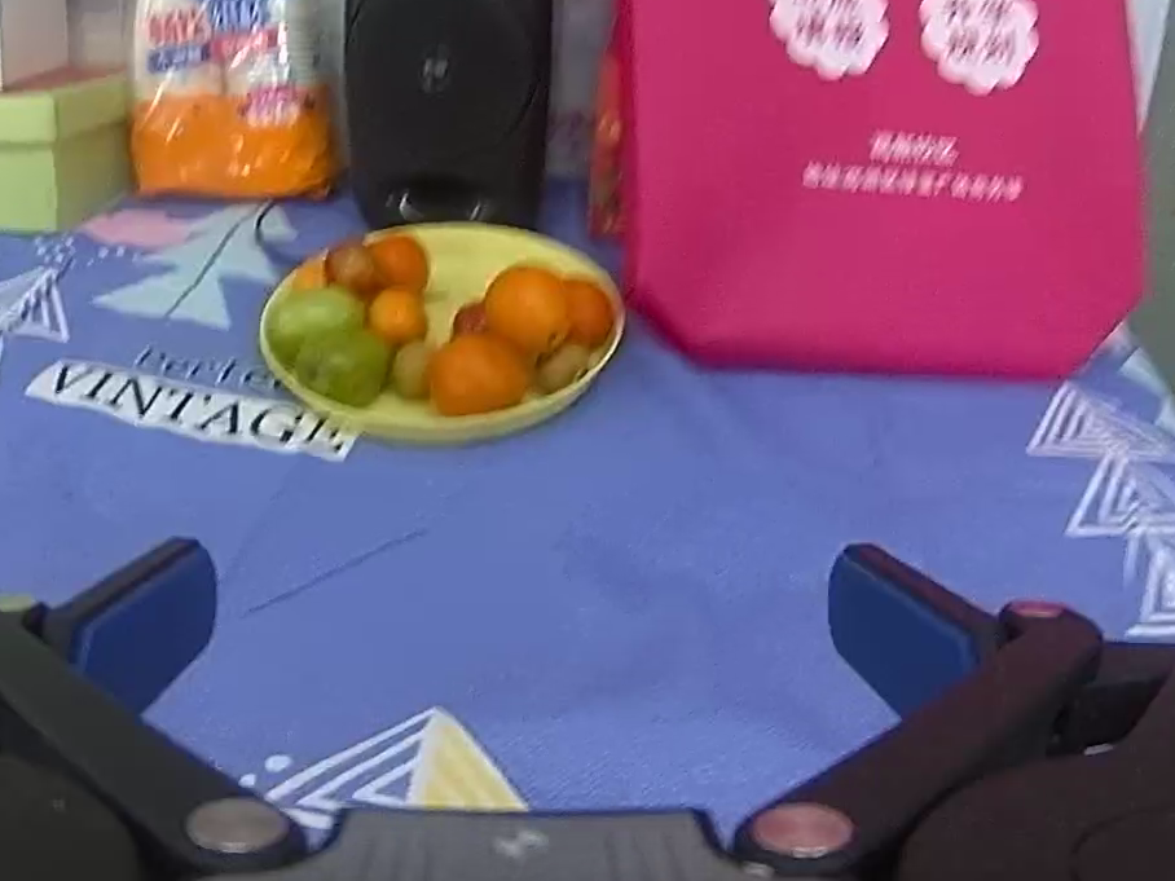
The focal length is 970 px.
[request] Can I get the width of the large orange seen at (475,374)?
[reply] roughly 45 mm
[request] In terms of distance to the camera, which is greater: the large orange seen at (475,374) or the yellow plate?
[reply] the yellow plate
